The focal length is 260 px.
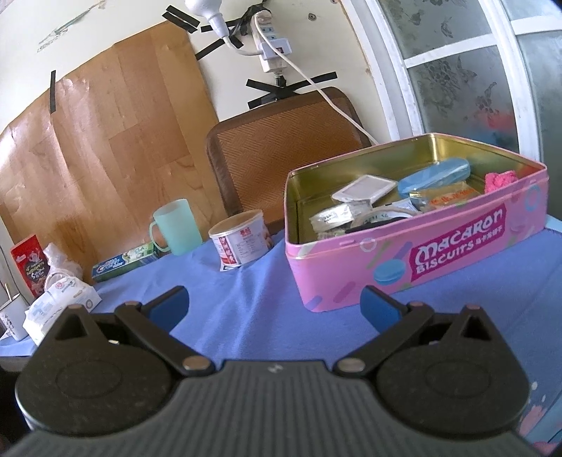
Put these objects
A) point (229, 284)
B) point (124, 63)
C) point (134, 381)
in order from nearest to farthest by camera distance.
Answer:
1. point (134, 381)
2. point (229, 284)
3. point (124, 63)

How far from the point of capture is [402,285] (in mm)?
198

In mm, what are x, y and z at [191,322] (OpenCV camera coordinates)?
(-89, 106, 260)

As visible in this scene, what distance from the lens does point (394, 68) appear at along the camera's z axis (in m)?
0.510

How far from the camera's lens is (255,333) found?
0.213m

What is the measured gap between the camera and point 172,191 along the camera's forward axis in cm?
57.1

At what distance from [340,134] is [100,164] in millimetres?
574

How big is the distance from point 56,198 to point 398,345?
0.767 meters

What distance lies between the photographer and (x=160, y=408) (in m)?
0.039

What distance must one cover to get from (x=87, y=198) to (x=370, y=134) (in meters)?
0.736

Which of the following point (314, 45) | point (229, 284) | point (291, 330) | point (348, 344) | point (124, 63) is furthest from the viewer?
point (314, 45)

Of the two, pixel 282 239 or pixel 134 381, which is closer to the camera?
pixel 134 381

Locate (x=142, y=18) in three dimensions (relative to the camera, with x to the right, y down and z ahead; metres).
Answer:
(-0.325, -0.507, 0.429)

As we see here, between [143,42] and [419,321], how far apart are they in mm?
690

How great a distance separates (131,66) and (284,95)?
37.3cm

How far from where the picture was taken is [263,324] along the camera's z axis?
21.9 centimetres

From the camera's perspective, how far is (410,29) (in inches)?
15.52

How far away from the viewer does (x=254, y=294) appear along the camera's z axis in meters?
0.269

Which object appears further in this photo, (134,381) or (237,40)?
(237,40)

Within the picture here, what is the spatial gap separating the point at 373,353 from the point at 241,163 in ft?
1.718

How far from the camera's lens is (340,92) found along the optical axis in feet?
1.806

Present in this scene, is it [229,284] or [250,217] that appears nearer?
[229,284]

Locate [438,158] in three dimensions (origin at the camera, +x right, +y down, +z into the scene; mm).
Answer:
(312, -126, 414)
